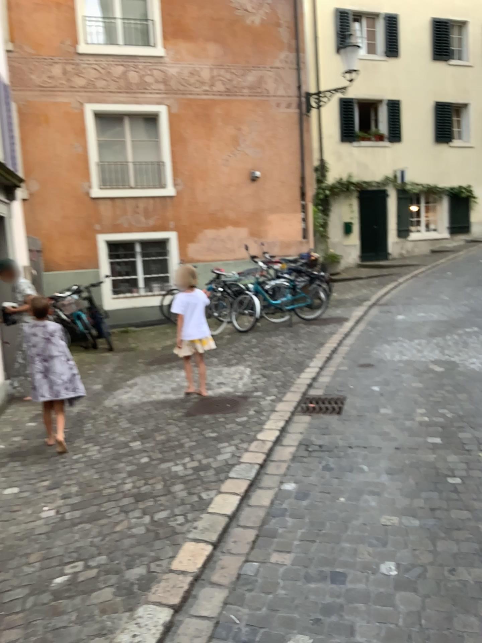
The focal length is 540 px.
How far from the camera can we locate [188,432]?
4.27 metres

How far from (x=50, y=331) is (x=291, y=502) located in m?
2.39

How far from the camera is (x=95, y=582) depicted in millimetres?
2424

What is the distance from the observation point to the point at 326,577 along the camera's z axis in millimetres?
2375

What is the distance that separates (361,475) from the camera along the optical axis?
3.30 m

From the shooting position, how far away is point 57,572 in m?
2.55

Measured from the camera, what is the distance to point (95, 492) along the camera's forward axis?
3.38m

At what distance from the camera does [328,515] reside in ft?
9.43

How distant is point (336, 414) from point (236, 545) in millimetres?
1920

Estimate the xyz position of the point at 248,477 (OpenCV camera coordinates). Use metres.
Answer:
(0.04, 0.98, 3.36)

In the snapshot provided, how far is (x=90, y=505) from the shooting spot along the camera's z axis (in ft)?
10.5

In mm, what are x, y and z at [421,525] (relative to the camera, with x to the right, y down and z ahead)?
(902, 1030, 2711)

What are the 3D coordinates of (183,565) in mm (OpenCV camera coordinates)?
(-269, 1125, 2475)

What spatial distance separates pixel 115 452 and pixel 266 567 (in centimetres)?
191

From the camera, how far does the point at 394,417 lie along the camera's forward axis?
4203 millimetres

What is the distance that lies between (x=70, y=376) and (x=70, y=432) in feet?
1.93
